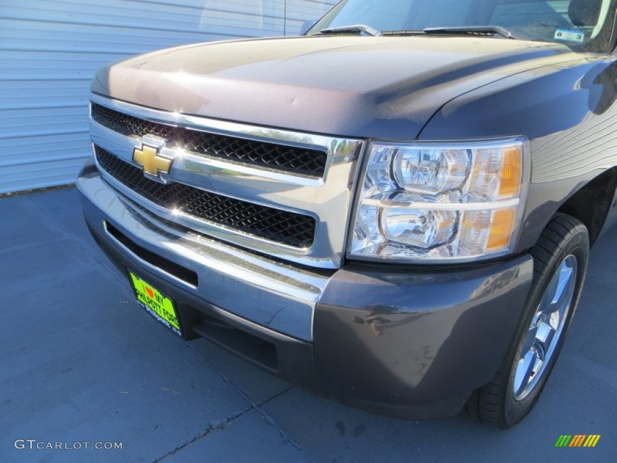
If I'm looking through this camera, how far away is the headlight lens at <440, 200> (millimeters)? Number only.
1717
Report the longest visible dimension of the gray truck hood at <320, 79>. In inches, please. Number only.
60.2
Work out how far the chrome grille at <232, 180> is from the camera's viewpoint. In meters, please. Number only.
1.920
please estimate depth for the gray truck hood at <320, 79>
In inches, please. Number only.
73.6
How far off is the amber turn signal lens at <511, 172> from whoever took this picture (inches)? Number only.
68.2
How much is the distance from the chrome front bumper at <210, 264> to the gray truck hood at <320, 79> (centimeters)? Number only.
66.7
